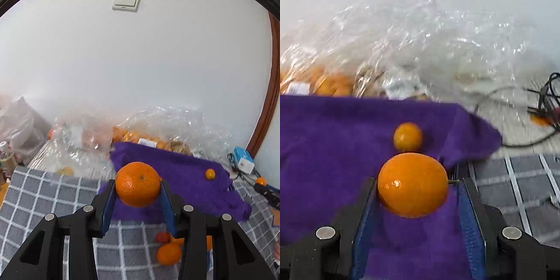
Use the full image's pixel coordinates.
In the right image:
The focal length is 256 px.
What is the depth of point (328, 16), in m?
0.371
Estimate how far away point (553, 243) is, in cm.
18.5
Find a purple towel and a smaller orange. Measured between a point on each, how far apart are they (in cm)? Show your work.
Purple towel: pixel (314, 169), depth ≈ 27.8 cm
Smaller orange: pixel (413, 173), depth ≈ 10.7 cm
Difference in the image plane ≈ 12.5 cm
Depth difference = 27.8 - 10.7 = 17.1 cm
Total distance = sqrt(difference in the image plane^2 + depth difference^2) = sqrt(12.5^2 + 17.1^2) = 21.2 cm
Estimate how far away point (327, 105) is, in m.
0.347
